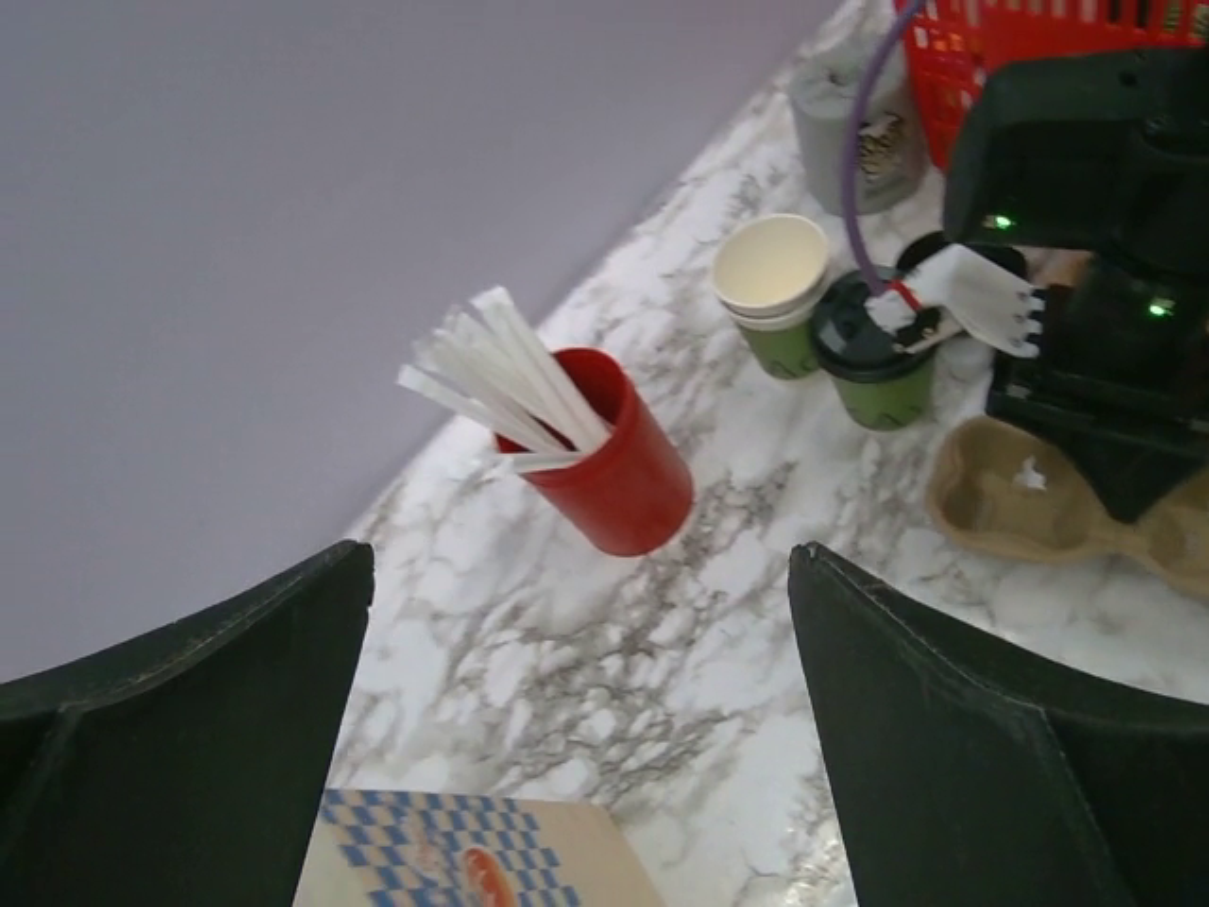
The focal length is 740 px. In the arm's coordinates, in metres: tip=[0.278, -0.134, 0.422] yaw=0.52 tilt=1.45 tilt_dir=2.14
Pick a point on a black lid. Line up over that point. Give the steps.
Black lid: pixel (854, 348)
Spot straight below the gripper: (843, 810)
Gap right in the picture ≈ 0.066 m
Gap up in the picture ≈ 0.263 m
Picture right, in the arm's axes = (cos(yaw), sin(yaw)) = (cos(0.52), sin(0.52)) = (0.868, 0.497)
Picture up, in the arm's axes = (-sin(yaw), cos(yaw)) = (-0.497, 0.868)
Move = gap right · picture right + gap up · picture up = 0.066 · (0.868, 0.497) + 0.263 · (-0.497, 0.868) = (-0.073, 0.261) m
Goal = tip + move = (0.278, -0.134) + (-0.073, 0.261) = (0.205, 0.127) m
Distance to move = √((-0.073)² + 0.261²) = 0.271 m
Already lined up (within 0.02 m)? 0.271 ≥ 0.02, so no
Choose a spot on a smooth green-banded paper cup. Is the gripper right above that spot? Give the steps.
Smooth green-banded paper cup: pixel (769, 269)
Spot straight below the gripper: (843, 810)
Gap right in the picture ≈ 0.021 m (measured parallel to the ground, though from here the point appears left of the landing spot)
Gap up in the picture ≈ 0.349 m
Picture right, in the arm's axes = (cos(yaw), sin(yaw)) = (cos(0.52), sin(0.52)) = (0.868, 0.497)
Picture up, in the arm's axes = (-sin(yaw), cos(yaw)) = (-0.497, 0.868)
Move = gap right · picture right + gap up · picture up = 0.021 · (0.868, 0.497) + 0.349 · (-0.497, 0.868) = (-0.155, 0.313) m
Goal = tip + move = (0.278, -0.134) + (-0.155, 0.313) = (0.123, 0.179) m
Distance to move = √((-0.155)² + 0.313²) = 0.349 m
Lined up (within 0.02 m)? 0.349 ≥ 0.02, so no
